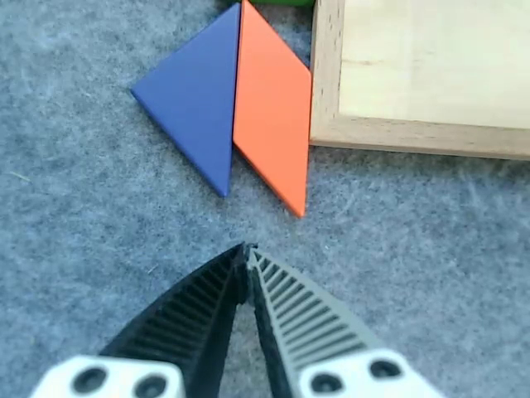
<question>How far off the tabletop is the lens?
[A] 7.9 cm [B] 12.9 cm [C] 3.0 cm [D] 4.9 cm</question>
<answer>[B]</answer>
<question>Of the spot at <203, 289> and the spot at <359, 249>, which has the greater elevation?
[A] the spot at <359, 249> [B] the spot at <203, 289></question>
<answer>[B]</answer>
